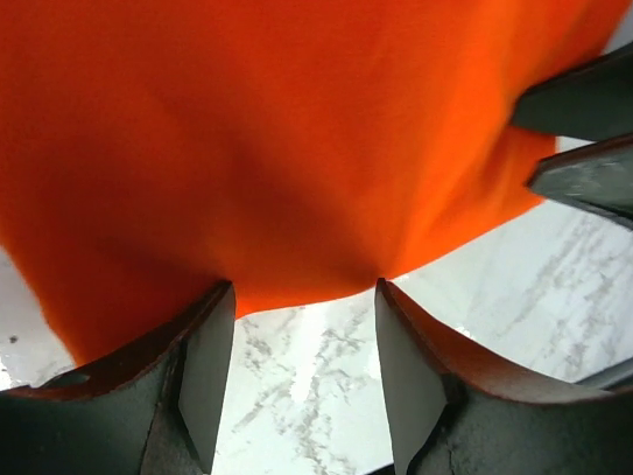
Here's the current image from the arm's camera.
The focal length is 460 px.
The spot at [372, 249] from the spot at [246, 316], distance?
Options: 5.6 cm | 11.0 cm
5.6 cm
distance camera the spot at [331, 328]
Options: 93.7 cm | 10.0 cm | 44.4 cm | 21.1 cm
21.1 cm
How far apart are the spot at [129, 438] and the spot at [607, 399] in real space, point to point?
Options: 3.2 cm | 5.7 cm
5.7 cm
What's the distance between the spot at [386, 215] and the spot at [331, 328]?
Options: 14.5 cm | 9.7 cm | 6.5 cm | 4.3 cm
6.5 cm
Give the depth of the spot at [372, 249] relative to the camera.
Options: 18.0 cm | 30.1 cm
18.0 cm
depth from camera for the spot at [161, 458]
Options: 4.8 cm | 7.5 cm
7.5 cm
